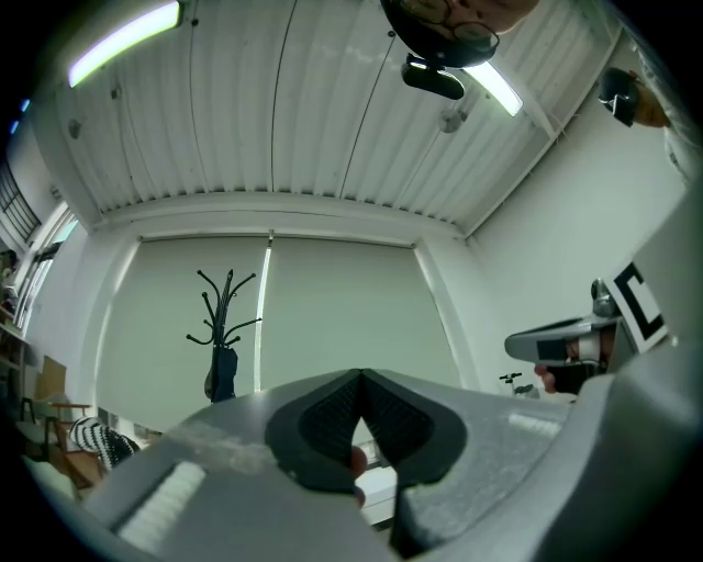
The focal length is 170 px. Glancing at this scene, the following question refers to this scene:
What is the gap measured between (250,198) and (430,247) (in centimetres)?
205.2

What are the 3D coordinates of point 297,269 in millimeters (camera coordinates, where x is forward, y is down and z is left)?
(1452, -140, 532)

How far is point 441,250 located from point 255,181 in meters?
2.229

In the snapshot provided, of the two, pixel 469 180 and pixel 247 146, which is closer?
pixel 247 146

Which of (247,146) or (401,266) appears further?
(401,266)

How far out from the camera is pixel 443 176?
1.541m

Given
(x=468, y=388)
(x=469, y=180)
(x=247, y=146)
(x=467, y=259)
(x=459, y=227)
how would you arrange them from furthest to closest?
(x=459, y=227), (x=467, y=259), (x=469, y=180), (x=468, y=388), (x=247, y=146)

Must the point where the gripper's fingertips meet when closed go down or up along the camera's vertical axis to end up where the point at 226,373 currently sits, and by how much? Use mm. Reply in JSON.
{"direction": "down", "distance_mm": 300}

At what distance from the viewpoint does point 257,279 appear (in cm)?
129.9

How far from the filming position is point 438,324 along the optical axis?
156.8 cm

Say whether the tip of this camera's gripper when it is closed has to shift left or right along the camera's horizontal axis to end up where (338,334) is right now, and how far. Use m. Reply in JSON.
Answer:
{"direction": "left", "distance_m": 0.139}

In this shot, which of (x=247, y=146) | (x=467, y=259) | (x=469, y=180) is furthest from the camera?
(x=467, y=259)

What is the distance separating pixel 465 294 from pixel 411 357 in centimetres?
96.5

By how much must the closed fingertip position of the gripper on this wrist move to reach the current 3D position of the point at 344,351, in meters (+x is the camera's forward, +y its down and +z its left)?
(1.090, 0.455, 0.093)

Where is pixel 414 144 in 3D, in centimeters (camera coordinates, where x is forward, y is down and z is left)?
(123.4, -132.8, -55.5)

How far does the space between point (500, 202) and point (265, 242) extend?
2.901m

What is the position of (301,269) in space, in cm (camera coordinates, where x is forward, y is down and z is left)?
(146.4, -14.0, 49.3)

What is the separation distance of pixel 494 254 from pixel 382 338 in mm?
2027

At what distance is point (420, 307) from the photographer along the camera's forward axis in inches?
63.24

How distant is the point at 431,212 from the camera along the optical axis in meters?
2.007

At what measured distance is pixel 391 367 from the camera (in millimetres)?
1225

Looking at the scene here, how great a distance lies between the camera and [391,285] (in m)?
1.649

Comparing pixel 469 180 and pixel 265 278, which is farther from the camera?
pixel 469 180

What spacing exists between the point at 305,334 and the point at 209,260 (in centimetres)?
115.2

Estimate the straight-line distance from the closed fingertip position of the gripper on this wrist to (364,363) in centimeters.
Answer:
121.0

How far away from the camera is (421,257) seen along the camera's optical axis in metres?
1.966

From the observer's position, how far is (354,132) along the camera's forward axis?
1.113 meters
